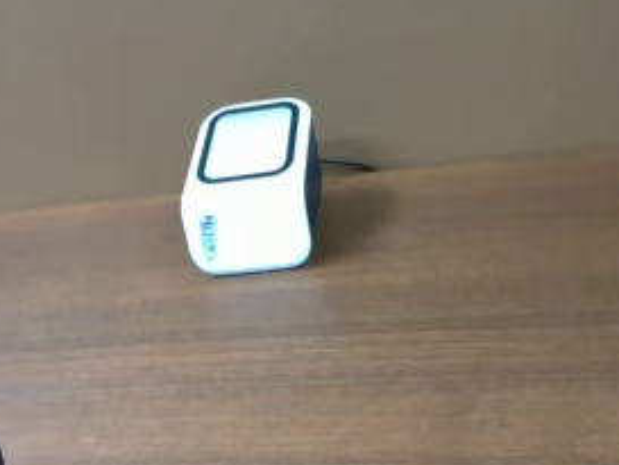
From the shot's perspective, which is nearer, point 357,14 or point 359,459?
point 359,459

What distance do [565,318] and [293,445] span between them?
0.539 feet

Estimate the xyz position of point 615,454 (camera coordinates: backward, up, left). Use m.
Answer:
(-0.315, -0.096, -0.133)

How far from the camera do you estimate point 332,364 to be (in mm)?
416

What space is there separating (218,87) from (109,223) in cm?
15.3

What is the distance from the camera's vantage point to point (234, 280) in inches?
20.60

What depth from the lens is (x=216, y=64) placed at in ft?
2.033

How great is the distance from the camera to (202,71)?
0.626 meters

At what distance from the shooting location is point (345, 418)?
14.72 inches

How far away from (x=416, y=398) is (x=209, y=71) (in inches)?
14.17

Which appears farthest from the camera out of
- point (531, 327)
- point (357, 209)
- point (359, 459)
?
point (357, 209)

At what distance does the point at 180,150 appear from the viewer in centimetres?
66.8

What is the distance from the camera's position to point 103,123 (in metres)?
0.670

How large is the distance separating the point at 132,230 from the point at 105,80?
13.4 centimetres

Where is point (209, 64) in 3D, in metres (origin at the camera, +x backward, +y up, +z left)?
(-0.621, 0.142, 0.083)

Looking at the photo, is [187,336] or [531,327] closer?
[531,327]

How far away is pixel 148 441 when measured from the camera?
0.393 metres

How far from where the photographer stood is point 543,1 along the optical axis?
0.541m

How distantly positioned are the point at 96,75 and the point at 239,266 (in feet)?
0.805

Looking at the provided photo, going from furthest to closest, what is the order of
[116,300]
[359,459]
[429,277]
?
[116,300] > [429,277] > [359,459]

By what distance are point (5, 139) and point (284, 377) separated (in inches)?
16.71

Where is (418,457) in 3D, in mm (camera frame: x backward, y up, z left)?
(-340, -103, -51)

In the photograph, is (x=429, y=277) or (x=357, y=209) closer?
(x=429, y=277)
